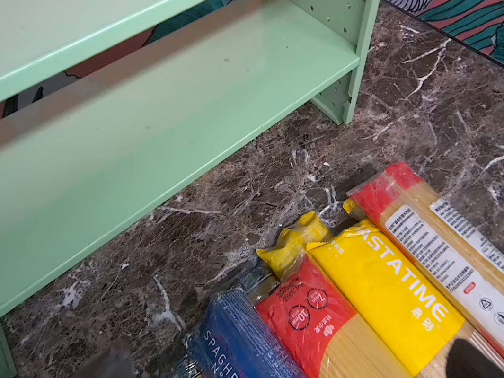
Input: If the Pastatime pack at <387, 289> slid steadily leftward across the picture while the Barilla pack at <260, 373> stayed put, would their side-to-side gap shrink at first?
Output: yes
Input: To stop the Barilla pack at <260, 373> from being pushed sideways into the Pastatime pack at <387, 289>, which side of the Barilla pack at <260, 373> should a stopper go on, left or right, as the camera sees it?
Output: right
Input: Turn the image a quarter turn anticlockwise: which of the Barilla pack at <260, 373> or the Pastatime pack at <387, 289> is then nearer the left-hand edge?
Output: the Pastatime pack
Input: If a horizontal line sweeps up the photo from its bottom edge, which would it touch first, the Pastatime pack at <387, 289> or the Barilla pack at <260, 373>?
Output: the Barilla pack
